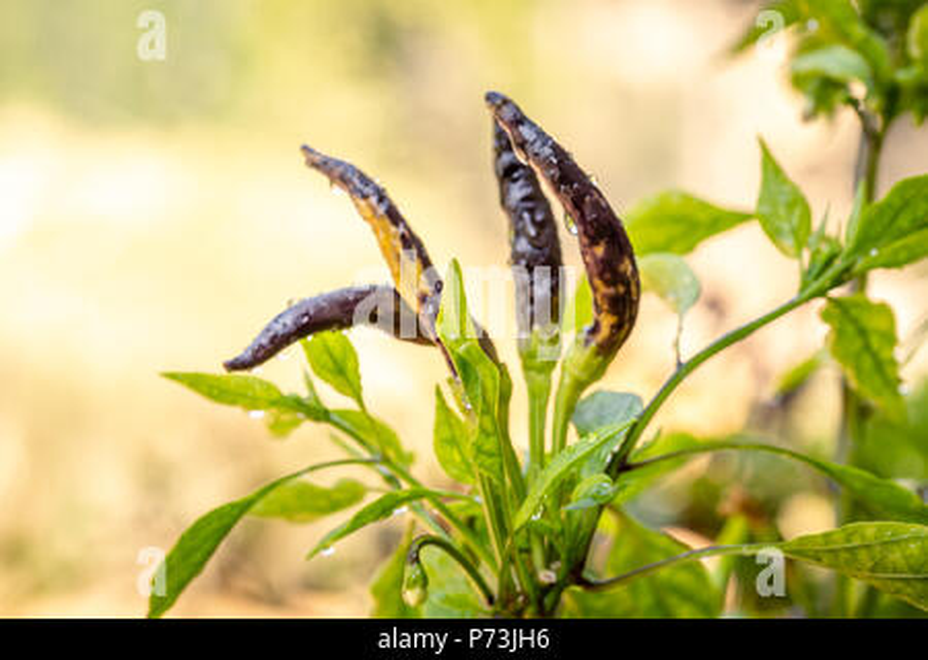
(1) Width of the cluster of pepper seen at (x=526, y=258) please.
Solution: about 74 mm
